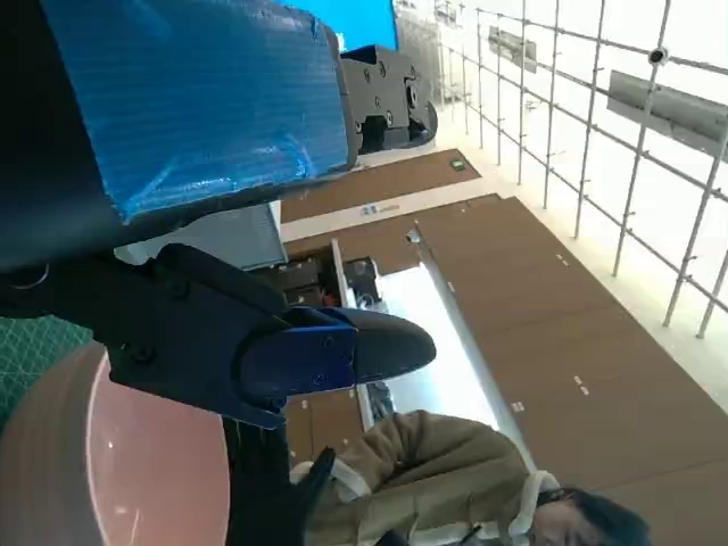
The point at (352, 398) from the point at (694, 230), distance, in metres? 2.229 metres.
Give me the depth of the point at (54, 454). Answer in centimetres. 24.7 centimetres.
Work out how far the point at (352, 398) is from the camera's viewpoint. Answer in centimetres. 254.7 centimetres.
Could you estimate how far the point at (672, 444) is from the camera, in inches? 78.8 inches.
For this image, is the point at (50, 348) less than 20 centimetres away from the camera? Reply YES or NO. NO.
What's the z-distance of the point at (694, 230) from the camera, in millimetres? 2590 millimetres.
